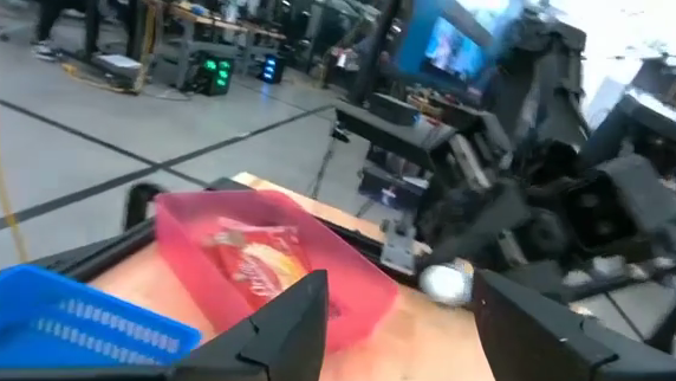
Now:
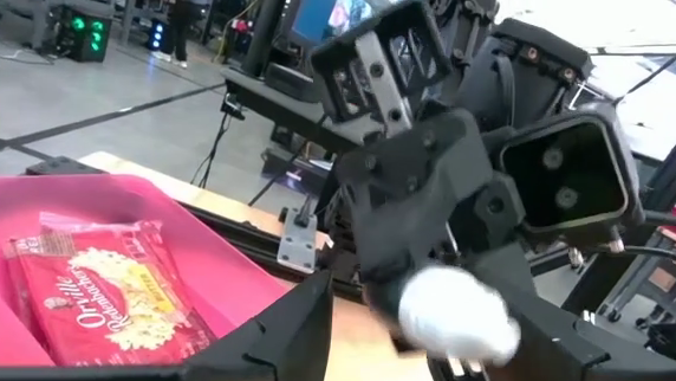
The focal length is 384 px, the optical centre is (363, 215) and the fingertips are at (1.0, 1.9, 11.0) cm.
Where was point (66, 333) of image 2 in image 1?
[247, 297]
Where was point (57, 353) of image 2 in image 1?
[244, 309]
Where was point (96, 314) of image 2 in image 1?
[262, 287]
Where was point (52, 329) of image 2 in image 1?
[240, 294]
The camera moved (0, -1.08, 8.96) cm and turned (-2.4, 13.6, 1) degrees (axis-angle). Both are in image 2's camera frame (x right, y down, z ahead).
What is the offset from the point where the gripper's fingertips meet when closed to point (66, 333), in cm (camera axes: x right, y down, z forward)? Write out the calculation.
Match in image 1: (247, 297)
Lens distortion: small
Corrected for the turn = (247, 297) rotated by (2.4, -13.6, -1) degrees = (141, 291)
Shift in x = 141 - 66 = 75 px
Pixels from centre = 141 - 363 = -222 px
Depth = (focal length * move right - pixels from centre * move ahead) / shift = (384 * 0 - (-222) * 8.96) / 75 = (0 - (-1989.12)) / 75 = 1989.12 / 75 = 26.5 cm
Right of the camera: about -20.8 cm
Down from the camera: about 8.2 cm
Offset = (right, down, depth) - fingertips = (-20.8, 8.2, 26.5) - (1.0, 1.9, 11.0) = (-21.8, 6.3, 15.5) cm
If I closed now, would that point be between the fingertips? no
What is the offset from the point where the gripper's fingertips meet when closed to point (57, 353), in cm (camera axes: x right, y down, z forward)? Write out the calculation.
Match in image 1: (244, 309)
Lens distortion: small
Corrected for the turn = (244, 309) rotated by (2.4, -13.6, -1) degrees = (138, 305)
Shift in x = 138 - 57 = 81 px
Pixels from centre = 138 - 363 = -225 px
Depth = (focal length * move right - pixels from centre * move ahead) / shift = (384 * 0 - (-225) * 8.96) / 81 = (0 - (-2016)) / 81 = 2016 / 81 = 24.9 cm
Right of the camera: about -20.1 cm
Down from the camera: about 9.0 cm
Offset = (right, down, depth) - fingertips = (-20.1, 9.0, 24.9) - (1.0, 1.9, 11.0) = (-21.1, 7.1, 13.9) cm
If I closed now, would that point be between the fingertips? no
